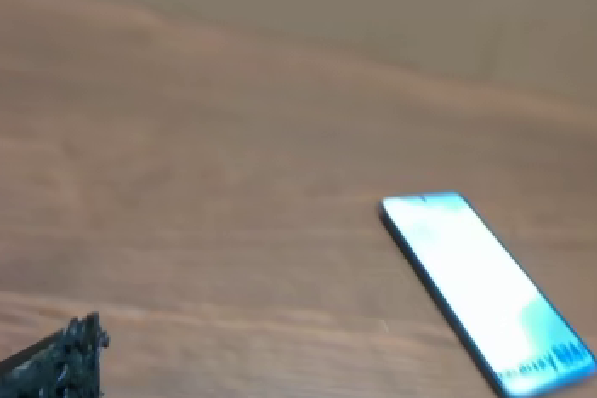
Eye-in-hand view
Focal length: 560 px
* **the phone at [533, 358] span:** 16.2cm
